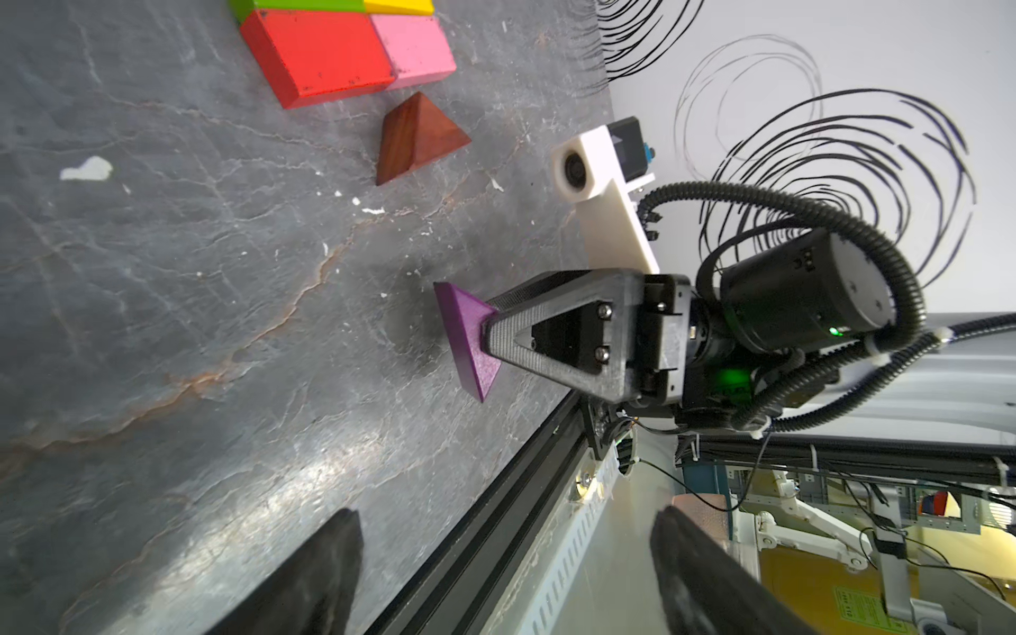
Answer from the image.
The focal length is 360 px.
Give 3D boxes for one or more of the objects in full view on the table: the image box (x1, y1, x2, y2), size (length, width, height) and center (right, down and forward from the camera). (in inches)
- red block: [240, 10, 394, 108], [2.3, 1.3, 0.6], [-3.3, -4.2, 6.4] in

